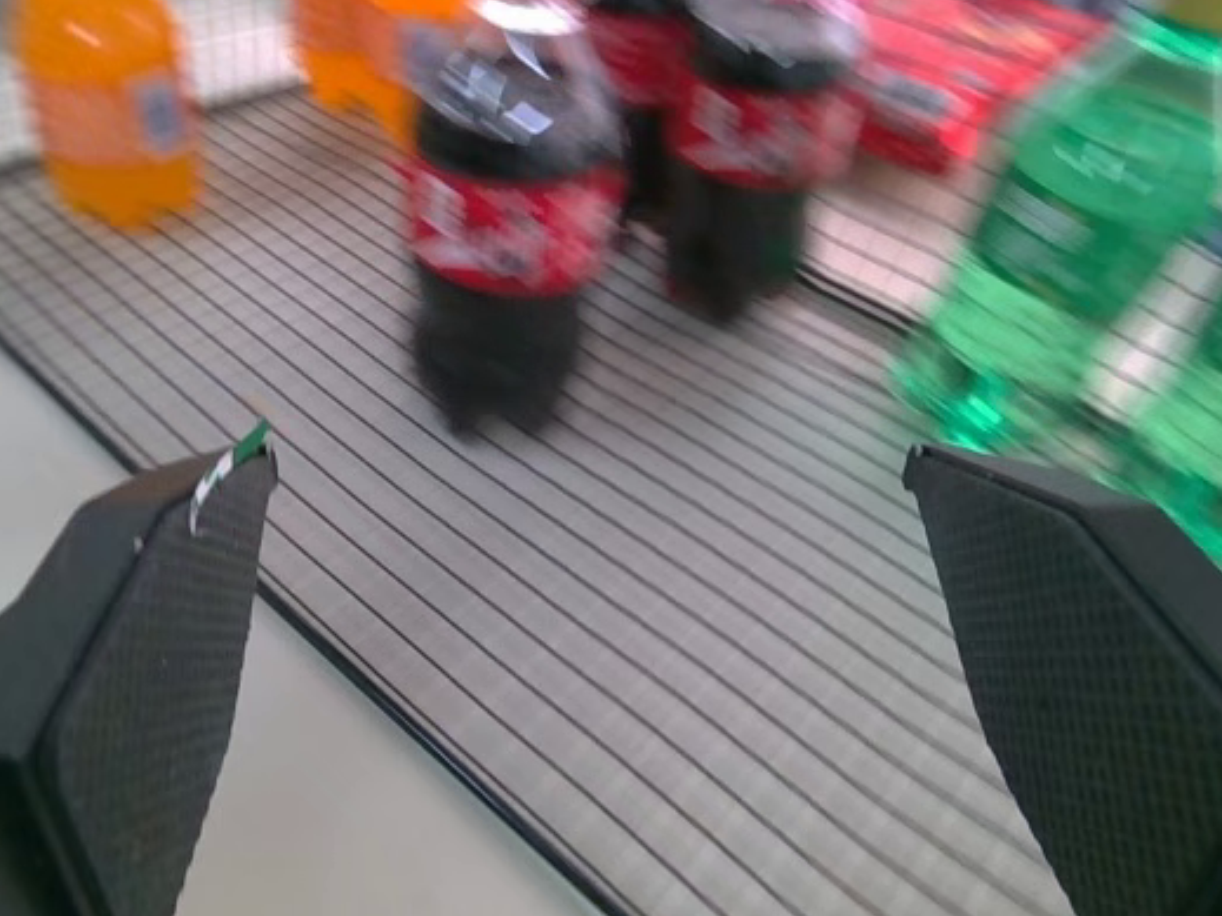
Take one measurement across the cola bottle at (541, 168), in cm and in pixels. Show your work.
True size ≈ 6.2 cm
Opposite edges: (406, 168), (618, 168)
Size in pixels = 618 − 406 = 212 px
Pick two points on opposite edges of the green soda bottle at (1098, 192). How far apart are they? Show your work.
True size ≈ 5.3 cm
Opposite edges: (1017, 134), (1174, 246)
Size in pixels = √((1174 − 1017)² + (246 − 134)²) = 193 px
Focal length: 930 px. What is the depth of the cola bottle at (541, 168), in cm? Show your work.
Depth = focal length × true size ÷ size in pixels = 930 × 6.2 ÷ 212 = 27.2 cm
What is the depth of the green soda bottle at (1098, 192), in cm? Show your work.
Depth = focal length × true size ÷ size in pixels = 930 × 5.3 ÷ 193 = 25.5 cm
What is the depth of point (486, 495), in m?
0.308
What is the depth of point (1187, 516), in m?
0.287
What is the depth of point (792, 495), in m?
0.318
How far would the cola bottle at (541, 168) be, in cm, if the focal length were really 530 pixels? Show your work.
Depth = focal length × true size ÷ size in pixels = 530 × 6.2 ÷ 212 = 15.5 cm
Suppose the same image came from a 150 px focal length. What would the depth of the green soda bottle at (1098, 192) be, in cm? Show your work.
Depth = focal length × true size ÷ size in pixels = 150 × 5.3 ÷ 193 = 4.1 cm
